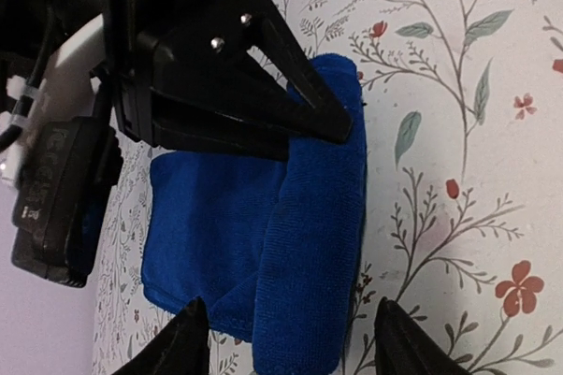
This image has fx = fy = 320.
Question: Which direction, left or right, aligns the end effector with the bundled blue towel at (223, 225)?
Answer: left

Question: how much to move the arm left or right and up or down so it lines up with the floral table cover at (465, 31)
In m, please.
Answer: right 0.084, then up 0.085

